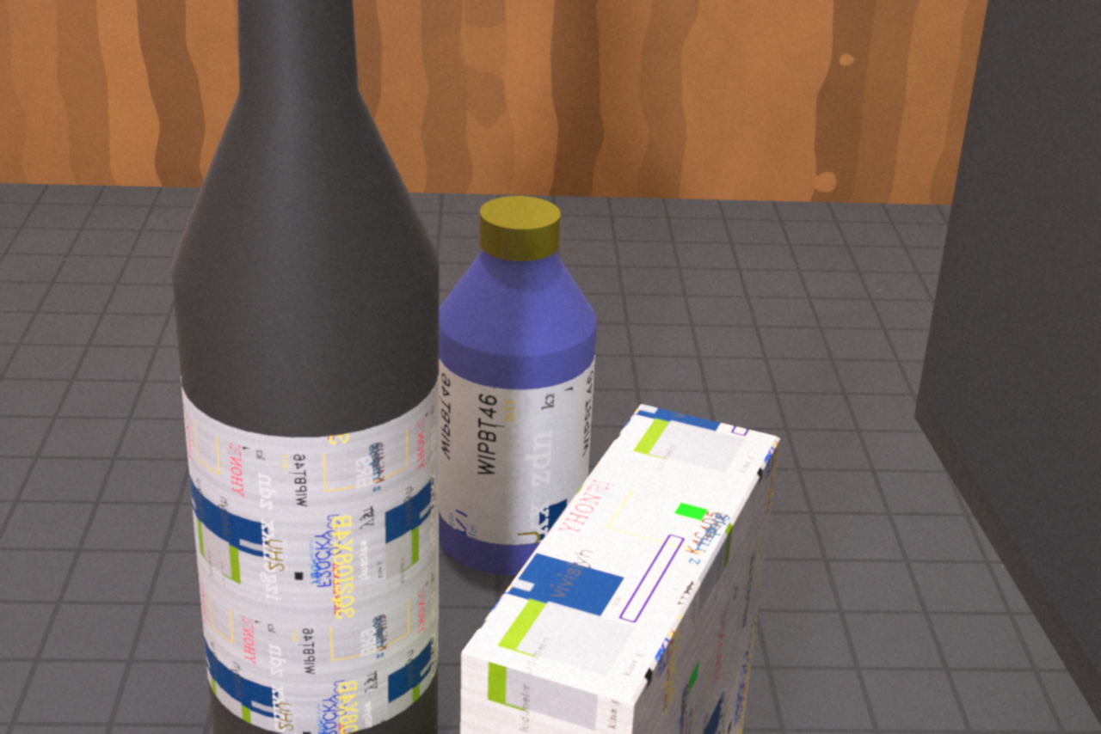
farther from lens, the point at [950, 713] or the point at [991, 469]: the point at [950, 713]
greater camera distance (the bottle at [513, 390], the point at [209, 552]): the bottle at [513, 390]
closest between the point at [934, 486] and the point at [564, 565]: the point at [564, 565]
depth reading for the point at [954, 525]: 26.6 inches
the point at [942, 483] distance from viewpoint: 27.7 inches
point-to-point distance the point at [209, 552]–the bottle at [513, 390]: 6.0 inches
